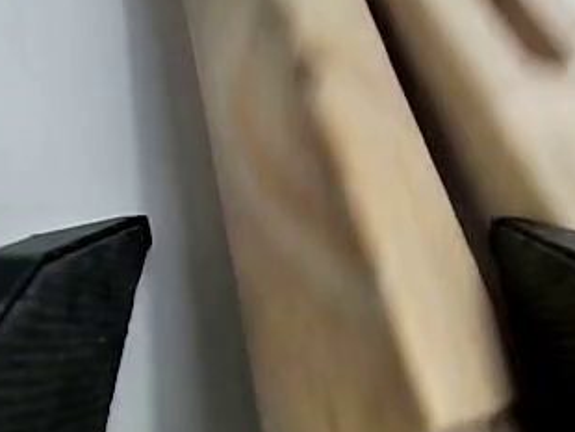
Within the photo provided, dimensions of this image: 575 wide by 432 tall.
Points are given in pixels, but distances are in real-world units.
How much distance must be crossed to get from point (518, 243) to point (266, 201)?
0.125 ft

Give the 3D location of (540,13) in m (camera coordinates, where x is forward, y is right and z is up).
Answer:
(0.112, 0.052, 0.042)

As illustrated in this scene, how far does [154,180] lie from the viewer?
0.374 feet

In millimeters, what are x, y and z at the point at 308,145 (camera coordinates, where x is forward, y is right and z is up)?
(78, 3, 10)

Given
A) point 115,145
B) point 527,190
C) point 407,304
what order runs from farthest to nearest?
1. point 115,145
2. point 527,190
3. point 407,304

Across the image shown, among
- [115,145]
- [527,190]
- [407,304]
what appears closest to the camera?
[407,304]

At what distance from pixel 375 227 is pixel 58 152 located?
7.5cm

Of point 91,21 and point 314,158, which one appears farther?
point 91,21

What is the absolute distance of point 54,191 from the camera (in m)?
0.111

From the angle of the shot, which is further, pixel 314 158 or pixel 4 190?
pixel 4 190

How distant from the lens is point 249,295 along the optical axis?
0.083m

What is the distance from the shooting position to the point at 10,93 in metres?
0.122

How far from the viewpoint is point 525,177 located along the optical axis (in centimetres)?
9.2

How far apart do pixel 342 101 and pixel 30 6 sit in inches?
3.72

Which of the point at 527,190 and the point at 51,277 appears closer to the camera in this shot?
the point at 51,277

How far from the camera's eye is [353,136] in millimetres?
77

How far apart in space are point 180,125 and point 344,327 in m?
0.069

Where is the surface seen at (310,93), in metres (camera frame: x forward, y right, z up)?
(0.080, 0.003, 0.018)

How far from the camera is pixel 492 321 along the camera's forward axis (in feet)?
0.247

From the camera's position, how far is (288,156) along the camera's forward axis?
8.1cm

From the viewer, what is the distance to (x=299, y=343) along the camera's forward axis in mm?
74
